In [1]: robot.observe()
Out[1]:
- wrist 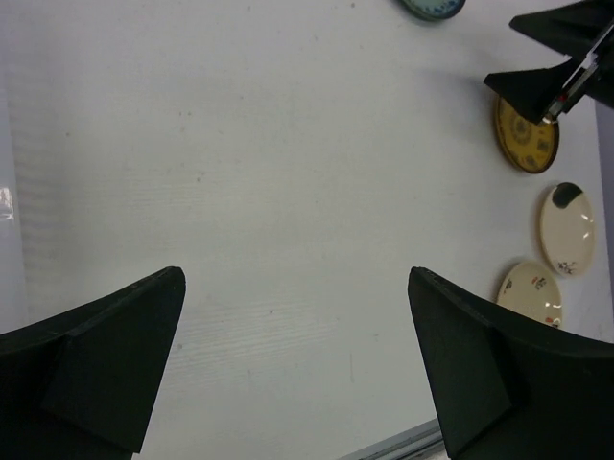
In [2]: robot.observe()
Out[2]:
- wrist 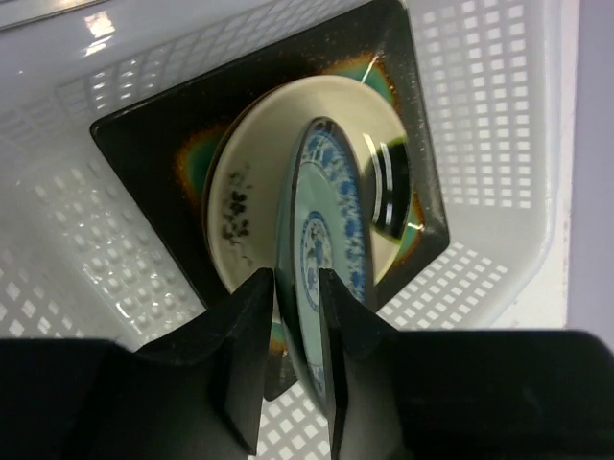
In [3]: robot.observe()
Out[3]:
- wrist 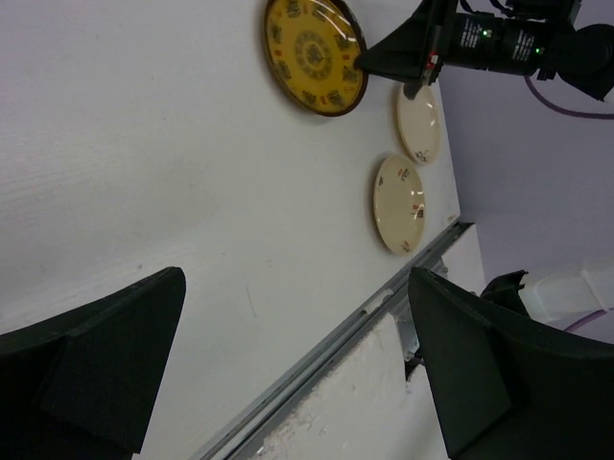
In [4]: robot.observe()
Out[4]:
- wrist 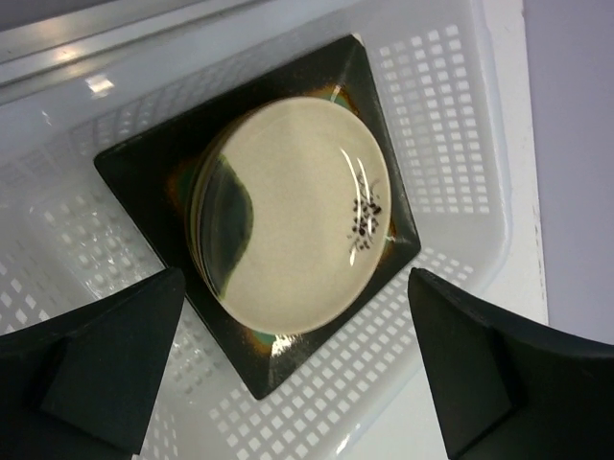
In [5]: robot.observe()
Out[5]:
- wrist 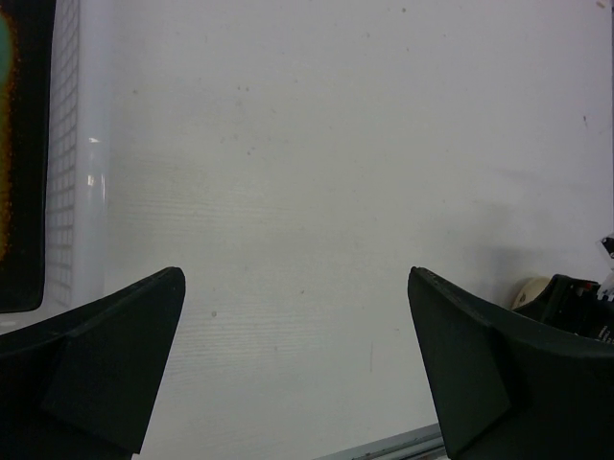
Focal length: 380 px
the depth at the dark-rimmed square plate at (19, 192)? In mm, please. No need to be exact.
214
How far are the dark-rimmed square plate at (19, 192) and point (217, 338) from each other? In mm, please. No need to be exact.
175
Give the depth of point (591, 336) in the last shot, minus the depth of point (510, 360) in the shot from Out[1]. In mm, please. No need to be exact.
309
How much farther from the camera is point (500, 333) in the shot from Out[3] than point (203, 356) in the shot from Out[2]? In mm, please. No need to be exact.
20
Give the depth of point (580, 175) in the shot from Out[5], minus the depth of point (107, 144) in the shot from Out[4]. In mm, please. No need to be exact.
425
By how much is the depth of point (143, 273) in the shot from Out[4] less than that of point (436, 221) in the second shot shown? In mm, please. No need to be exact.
62
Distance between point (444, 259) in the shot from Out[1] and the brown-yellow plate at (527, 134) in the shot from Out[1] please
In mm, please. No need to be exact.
248
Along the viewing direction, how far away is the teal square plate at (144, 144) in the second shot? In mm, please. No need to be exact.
174
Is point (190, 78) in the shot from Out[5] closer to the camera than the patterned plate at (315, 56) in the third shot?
yes
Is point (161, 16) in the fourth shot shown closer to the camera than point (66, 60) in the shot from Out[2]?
no
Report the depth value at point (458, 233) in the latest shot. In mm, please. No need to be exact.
461
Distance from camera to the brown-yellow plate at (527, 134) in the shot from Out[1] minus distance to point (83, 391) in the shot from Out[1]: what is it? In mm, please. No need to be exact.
457
